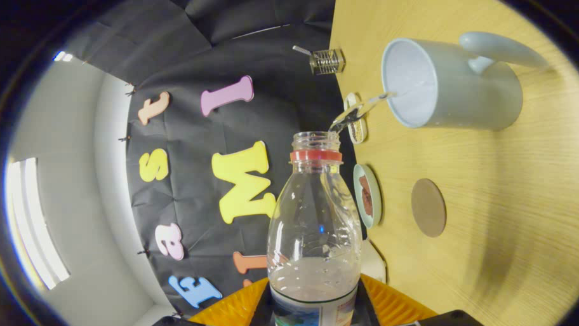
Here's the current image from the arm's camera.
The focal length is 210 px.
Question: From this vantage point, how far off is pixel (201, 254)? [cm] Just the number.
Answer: 93.3

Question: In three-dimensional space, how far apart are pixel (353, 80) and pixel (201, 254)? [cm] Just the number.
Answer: 113.1

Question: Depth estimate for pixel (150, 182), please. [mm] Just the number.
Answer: 1057

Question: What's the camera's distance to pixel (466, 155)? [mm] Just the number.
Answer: 187

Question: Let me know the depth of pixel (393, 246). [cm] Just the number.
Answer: 45.7

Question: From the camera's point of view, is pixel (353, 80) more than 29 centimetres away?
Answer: Yes

